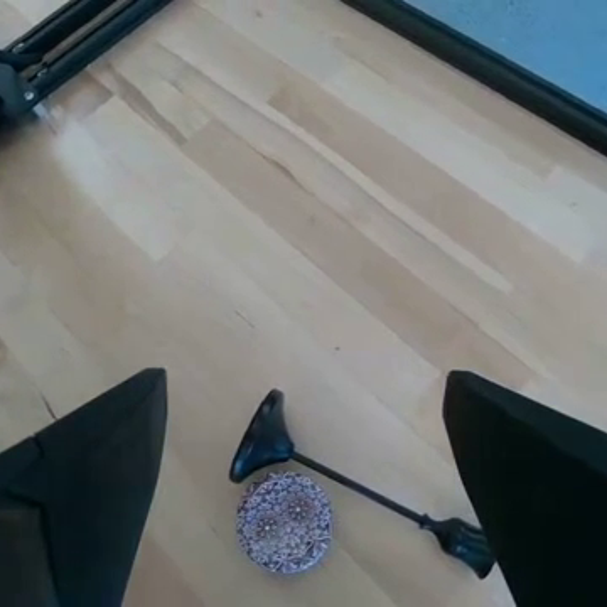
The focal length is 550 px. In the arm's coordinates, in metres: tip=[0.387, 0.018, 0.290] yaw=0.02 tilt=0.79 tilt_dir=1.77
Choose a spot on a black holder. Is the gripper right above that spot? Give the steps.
Black holder: at (262, 442)
Spot straight below the gripper: (351, 499)
Offset right in the image ≈ -0.054 m
Offset up in the image ≈ 0.032 m
Image right, in the arm's axes = (cos(yaw), sin(yaw)) = (cos(0.02), sin(0.02)) = (1.000, 0.020)
Image up, in the arm's axes = (-sin(yaw), cos(yaw)) = (-0.020, 1.000)
Move = offset right × image right + offset up × image up = -0.054 × (1.000, 0.020) + 0.032 × (-0.020, 1.000) = (-0.055, 0.031) m
Goal = tip + move = (0.387, 0.018) + (-0.055, 0.031) = (0.332, 0.049) m
Distance to move = √((-0.055)² + 0.031²) = 0.063 m
Lined up (within 0.02 m)? 0.063 ≥ 0.02, so no
